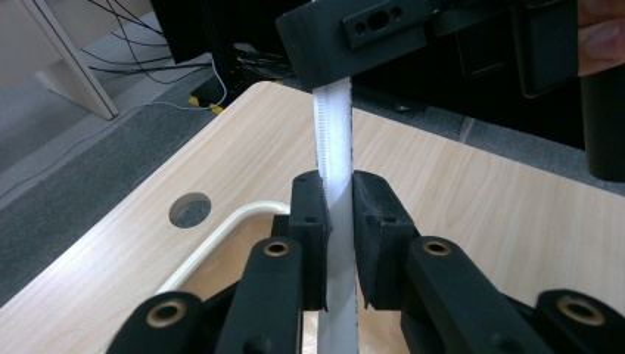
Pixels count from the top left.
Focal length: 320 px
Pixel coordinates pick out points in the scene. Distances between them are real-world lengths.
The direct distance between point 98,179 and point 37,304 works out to 1.15 m.
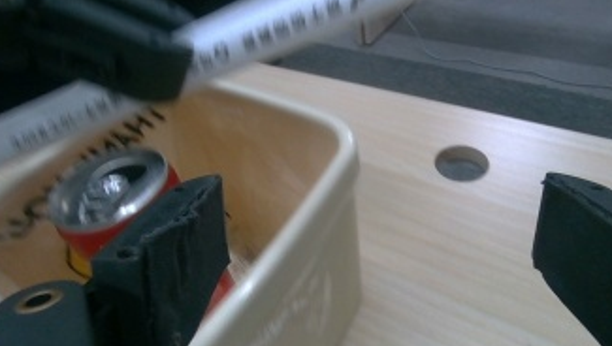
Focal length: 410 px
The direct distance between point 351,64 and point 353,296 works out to 1.59 m.
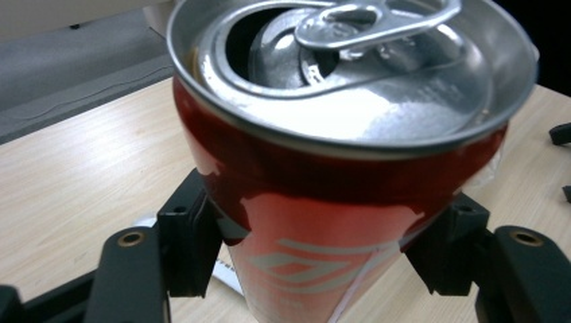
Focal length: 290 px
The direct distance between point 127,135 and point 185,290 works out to 0.33 m.
